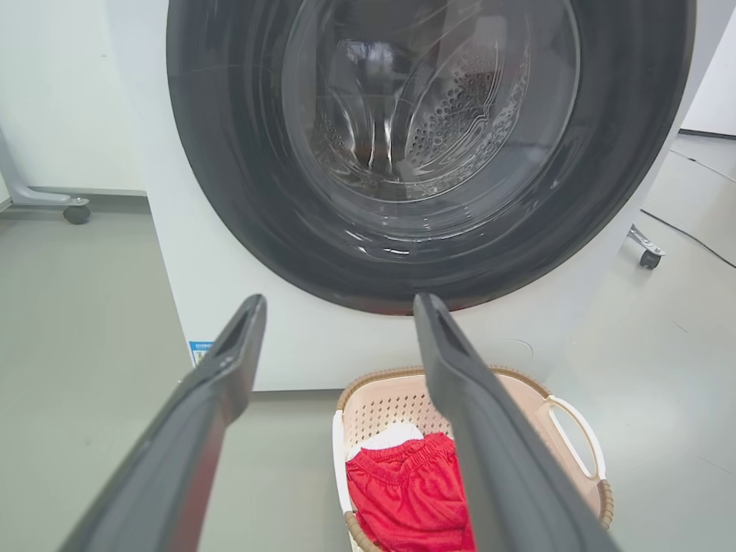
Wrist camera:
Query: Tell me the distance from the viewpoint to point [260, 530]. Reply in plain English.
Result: Point [260, 530] sits about 44.5 centimetres away.
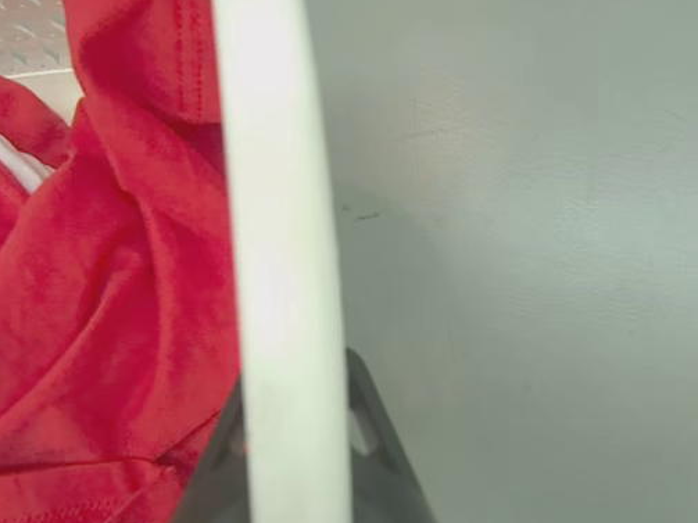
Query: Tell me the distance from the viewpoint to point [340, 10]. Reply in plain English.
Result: Point [340, 10] sits about 42.5 centimetres away.
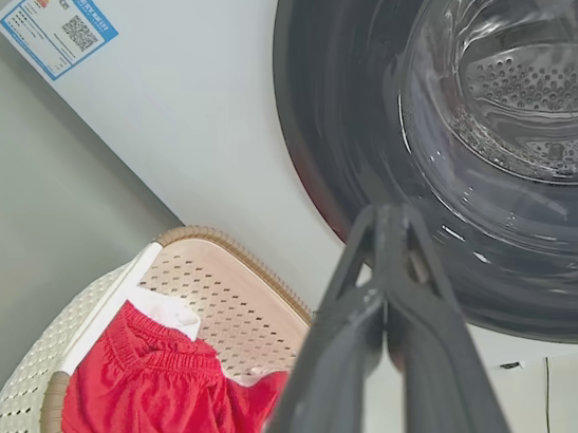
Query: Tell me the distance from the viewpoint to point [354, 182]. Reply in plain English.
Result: Point [354, 182] sits about 48.7 centimetres away.
